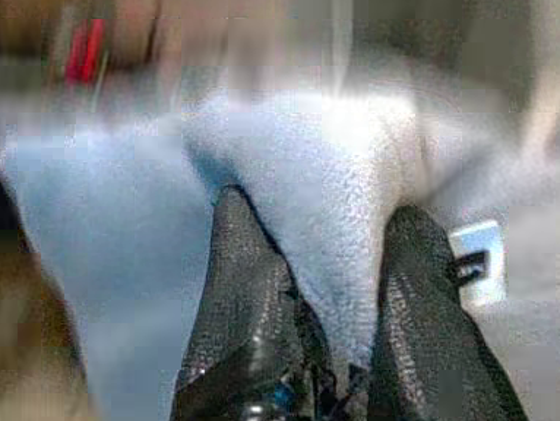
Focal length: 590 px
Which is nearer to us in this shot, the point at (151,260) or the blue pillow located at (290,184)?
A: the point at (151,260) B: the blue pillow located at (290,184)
B: the blue pillow located at (290,184)
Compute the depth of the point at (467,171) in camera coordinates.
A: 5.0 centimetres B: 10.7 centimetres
B: 10.7 centimetres
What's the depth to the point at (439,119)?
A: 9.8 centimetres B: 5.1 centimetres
A: 9.8 centimetres
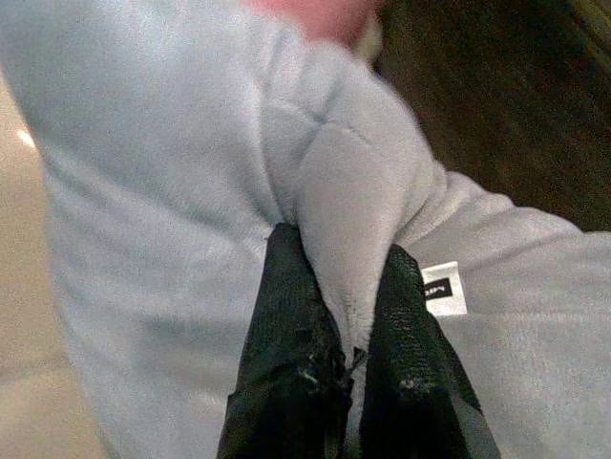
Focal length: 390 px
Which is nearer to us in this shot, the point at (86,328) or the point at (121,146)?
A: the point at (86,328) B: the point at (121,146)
B: the point at (121,146)
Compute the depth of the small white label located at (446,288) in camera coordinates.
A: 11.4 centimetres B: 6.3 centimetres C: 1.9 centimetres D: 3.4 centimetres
A: 11.4 centimetres
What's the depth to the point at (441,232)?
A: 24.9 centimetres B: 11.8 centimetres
B: 11.8 centimetres
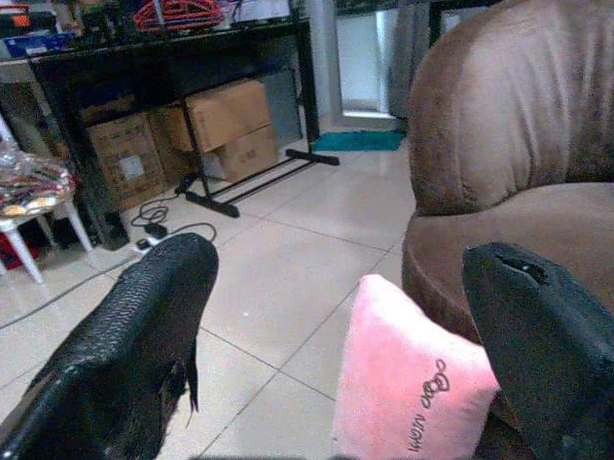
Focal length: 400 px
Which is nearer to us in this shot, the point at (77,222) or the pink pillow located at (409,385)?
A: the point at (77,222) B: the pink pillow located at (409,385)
B: the pink pillow located at (409,385)
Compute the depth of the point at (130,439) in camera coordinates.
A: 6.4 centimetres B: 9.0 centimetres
A: 6.4 centimetres
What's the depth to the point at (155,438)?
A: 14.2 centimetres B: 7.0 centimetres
B: 7.0 centimetres
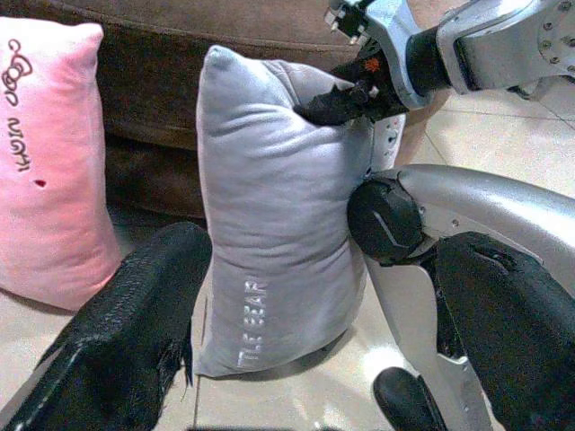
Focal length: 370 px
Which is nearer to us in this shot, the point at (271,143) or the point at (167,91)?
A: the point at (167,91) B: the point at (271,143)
B: the point at (271,143)
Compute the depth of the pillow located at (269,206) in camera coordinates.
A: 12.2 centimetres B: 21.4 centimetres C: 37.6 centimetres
C: 37.6 centimetres
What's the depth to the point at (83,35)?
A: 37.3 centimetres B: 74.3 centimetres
A: 37.3 centimetres
